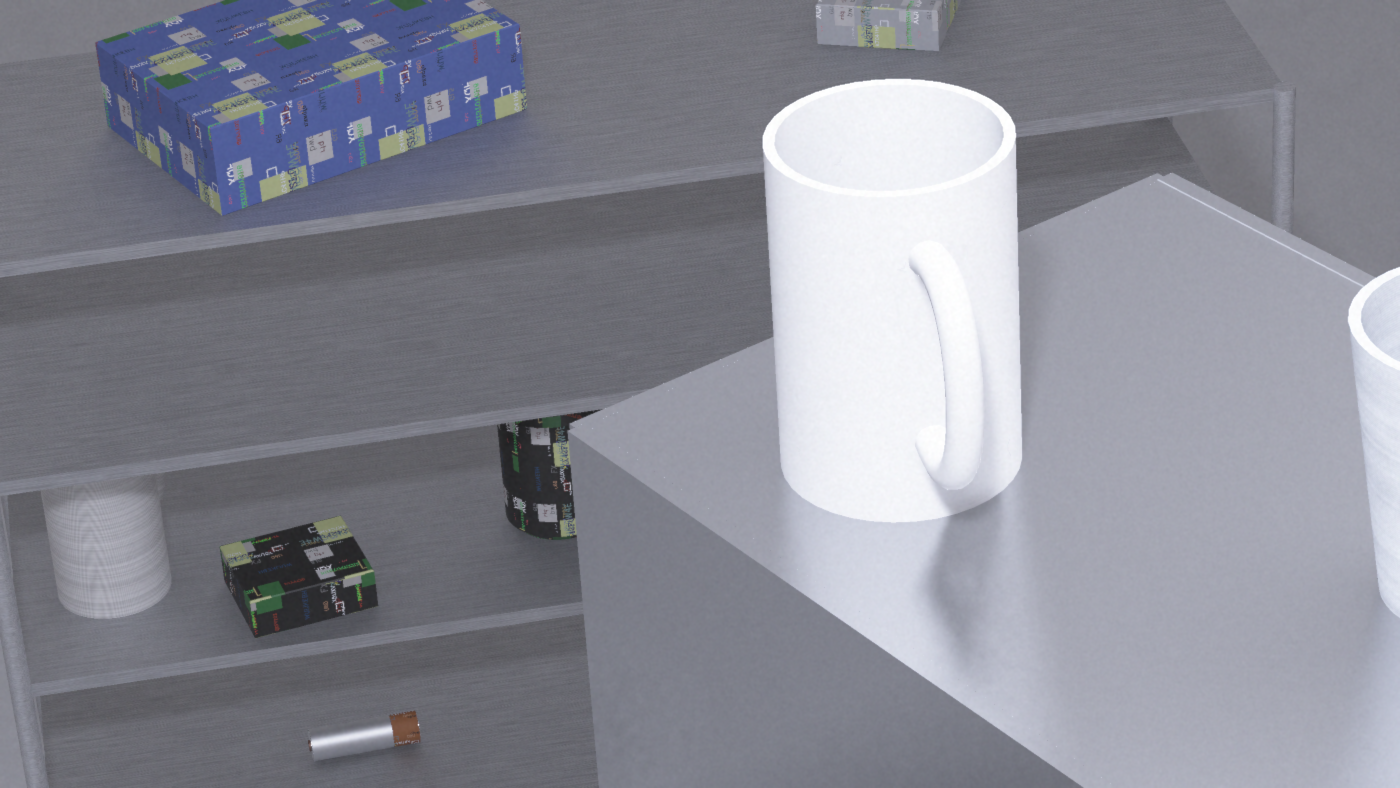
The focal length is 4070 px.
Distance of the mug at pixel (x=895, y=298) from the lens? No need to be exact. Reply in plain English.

The mug at pixel (x=895, y=298) sits about 106 cm away.

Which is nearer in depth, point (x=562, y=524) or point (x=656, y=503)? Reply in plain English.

Pretty sure it's point (x=656, y=503).

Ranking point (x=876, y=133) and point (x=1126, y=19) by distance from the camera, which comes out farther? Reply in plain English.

My answer is point (x=1126, y=19).

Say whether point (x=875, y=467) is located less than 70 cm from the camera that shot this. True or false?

False.

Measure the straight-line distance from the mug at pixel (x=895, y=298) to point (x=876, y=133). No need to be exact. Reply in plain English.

I'd say 7 cm.

